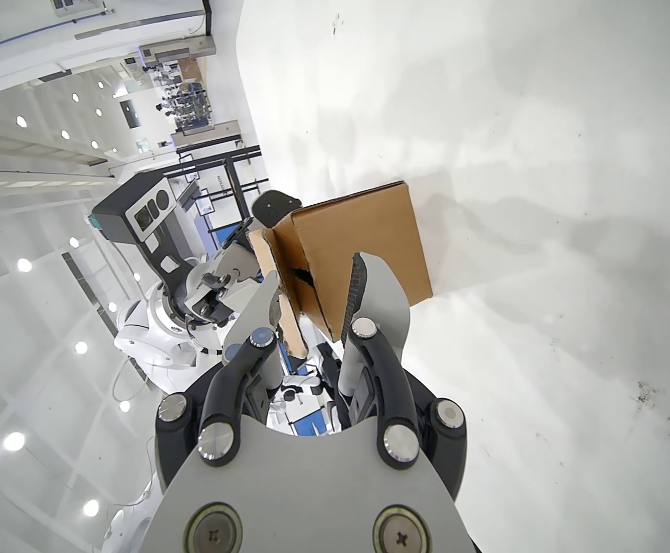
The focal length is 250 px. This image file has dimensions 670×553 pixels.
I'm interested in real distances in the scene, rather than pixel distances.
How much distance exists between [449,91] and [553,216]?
7.0 centimetres

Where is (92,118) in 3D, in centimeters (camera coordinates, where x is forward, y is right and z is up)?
(418.9, -404.4, 257.4)

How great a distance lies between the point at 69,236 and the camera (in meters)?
3.944

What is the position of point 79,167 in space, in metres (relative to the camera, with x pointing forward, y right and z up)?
(4.217, -4.279, 1.705)

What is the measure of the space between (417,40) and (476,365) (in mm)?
184

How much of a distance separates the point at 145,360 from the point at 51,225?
528.2 cm

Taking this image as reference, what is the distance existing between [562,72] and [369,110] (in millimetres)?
117

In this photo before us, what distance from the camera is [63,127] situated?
380.0 cm

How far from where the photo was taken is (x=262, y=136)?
459 mm

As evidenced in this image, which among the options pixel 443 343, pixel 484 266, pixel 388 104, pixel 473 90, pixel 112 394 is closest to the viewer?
pixel 473 90

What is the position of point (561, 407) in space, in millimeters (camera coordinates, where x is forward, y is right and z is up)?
(105, 113, -68)

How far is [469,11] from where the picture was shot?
0.086m

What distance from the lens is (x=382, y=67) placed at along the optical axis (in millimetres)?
141

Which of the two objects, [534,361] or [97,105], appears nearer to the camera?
[534,361]

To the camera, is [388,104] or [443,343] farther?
[443,343]

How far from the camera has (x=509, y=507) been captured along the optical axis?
6.33 inches

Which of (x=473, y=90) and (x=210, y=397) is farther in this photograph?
(x=473, y=90)

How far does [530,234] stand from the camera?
0.097 metres

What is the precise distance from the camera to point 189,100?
13.974ft

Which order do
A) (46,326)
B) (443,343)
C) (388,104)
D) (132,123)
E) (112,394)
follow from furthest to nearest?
(132,123) → (112,394) → (46,326) → (443,343) → (388,104)

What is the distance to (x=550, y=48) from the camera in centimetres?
6.8

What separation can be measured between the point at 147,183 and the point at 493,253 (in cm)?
26.1

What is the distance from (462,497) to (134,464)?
18.422ft
